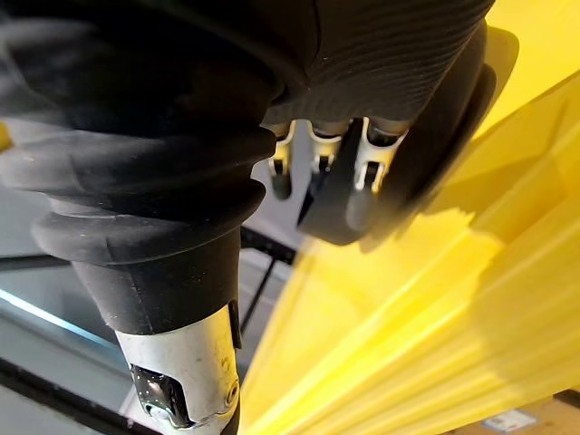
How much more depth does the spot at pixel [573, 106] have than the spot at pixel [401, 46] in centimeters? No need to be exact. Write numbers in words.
Four centimetres.
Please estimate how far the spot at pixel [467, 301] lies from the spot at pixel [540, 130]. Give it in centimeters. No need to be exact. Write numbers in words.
Nine centimetres.
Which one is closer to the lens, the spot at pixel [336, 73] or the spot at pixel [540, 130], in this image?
The spot at pixel [336, 73].
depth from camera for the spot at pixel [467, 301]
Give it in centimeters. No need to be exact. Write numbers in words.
Seven centimetres.
